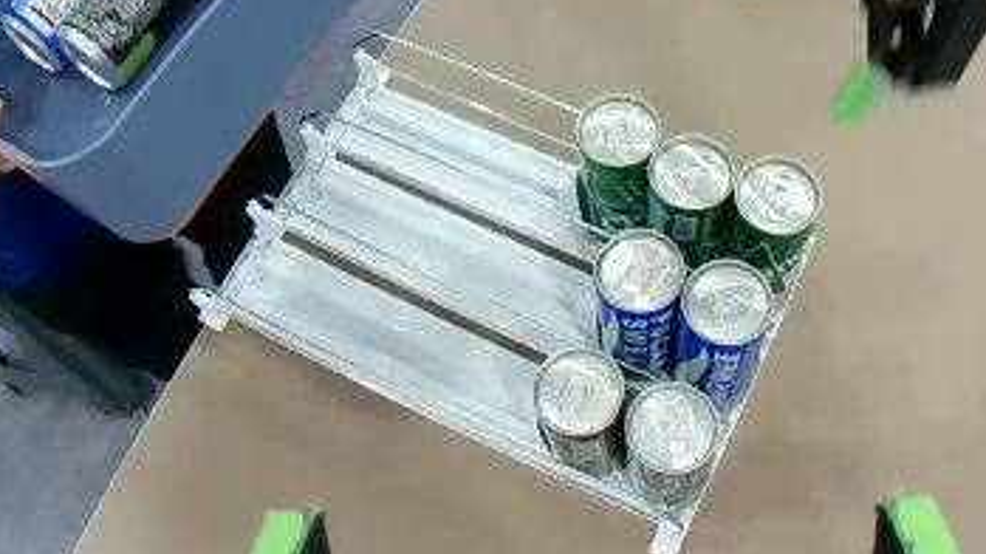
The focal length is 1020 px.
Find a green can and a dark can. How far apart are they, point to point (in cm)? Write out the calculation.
Green can: pixel (693, 171), depth ≈ 59.9 cm
Dark can: pixel (128, 15), depth ≈ 51.3 cm
Difference across the image ≈ 32.6 cm
Depth difference = 59.9 − 51.3 = 8.6 cm
Straight-line distance = √(difference across the image² + depth difference²) = √(32.6² + 8.6²) = 33.7 cm
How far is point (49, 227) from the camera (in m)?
0.735
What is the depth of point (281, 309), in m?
0.709
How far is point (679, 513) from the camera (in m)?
0.625
